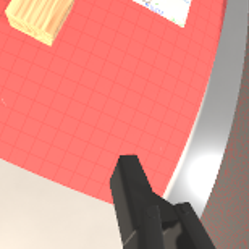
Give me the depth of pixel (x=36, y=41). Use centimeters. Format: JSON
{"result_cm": 31.4}
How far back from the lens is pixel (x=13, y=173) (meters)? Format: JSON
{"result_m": 0.321}
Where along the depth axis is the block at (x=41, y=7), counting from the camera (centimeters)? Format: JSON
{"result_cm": 25.8}
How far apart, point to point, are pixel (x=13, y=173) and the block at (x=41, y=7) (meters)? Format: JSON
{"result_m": 0.206}
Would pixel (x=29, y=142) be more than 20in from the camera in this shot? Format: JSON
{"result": false}
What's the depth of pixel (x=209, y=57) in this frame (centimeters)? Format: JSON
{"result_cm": 39.3}
